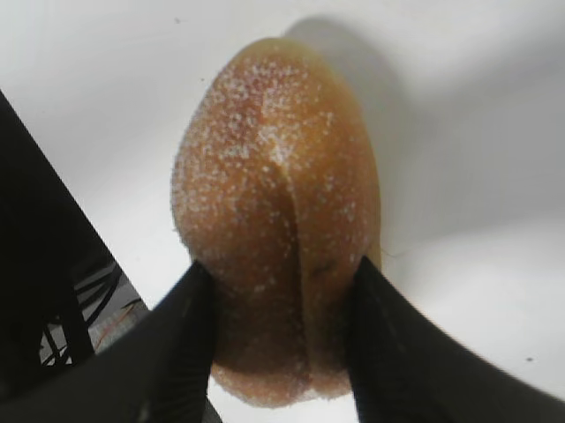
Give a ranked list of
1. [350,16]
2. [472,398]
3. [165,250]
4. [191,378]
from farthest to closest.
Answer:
1. [165,250]
2. [350,16]
3. [191,378]
4. [472,398]

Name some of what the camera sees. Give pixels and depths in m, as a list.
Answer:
- oval golden-brown crusty bread roll (278, 221): 0.097 m
- white bench (477, 292): 0.159 m

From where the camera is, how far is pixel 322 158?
95mm

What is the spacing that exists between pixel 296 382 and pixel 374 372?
30 mm

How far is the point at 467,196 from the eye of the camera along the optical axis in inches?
5.77

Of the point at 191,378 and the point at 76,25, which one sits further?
the point at 76,25

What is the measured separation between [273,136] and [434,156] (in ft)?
0.24

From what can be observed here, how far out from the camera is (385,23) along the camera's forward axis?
13.3 cm

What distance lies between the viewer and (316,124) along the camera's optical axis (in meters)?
0.10

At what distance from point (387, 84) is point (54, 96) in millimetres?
137

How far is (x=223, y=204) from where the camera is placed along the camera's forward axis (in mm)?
99

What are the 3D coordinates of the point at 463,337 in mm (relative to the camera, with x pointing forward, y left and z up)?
(169, -69, -55)

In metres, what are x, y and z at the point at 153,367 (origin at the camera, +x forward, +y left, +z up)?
(0.070, 0.021, -0.027)

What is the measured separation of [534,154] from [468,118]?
0.02m

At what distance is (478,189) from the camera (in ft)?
0.47

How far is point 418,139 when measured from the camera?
144mm

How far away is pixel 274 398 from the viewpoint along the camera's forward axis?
113mm

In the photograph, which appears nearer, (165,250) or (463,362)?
(463,362)
